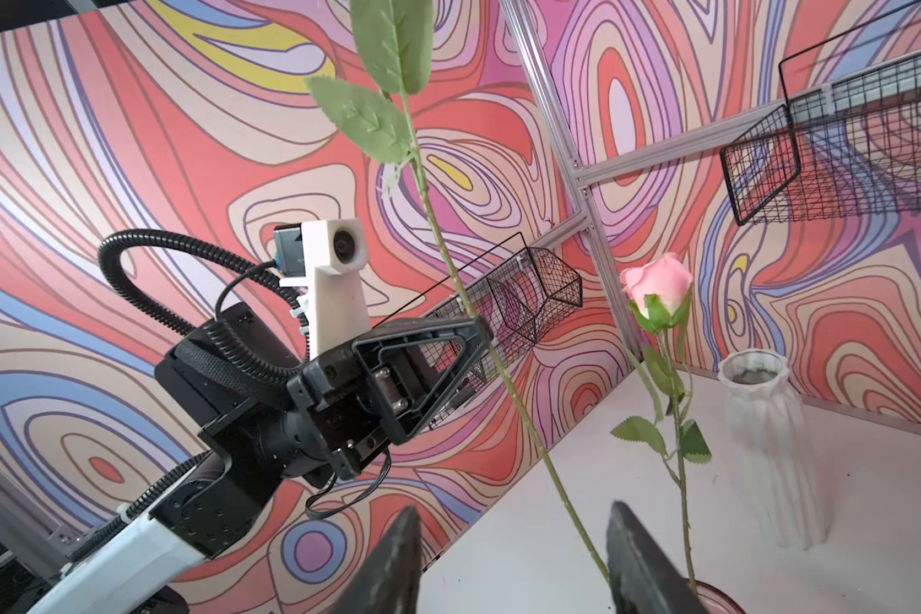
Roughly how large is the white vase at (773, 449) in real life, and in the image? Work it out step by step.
Real size ~ 24.4 cm
Edge pixels: (747, 350), (799, 548)
Size in pixels = sqrt((799 - 747)**2 + (548 - 350)**2) = 205 px
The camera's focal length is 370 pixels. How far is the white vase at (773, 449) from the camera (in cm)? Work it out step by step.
Depth = focal length * real size / size in pixels = 370 * 24.4 / 205 = 44.0 cm
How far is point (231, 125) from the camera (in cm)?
55.8
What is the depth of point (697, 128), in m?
0.580
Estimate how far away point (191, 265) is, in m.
0.553
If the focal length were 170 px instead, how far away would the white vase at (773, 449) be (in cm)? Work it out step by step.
Depth = focal length * real size / size in pixels = 170 * 24.4 / 205 = 20.2 cm
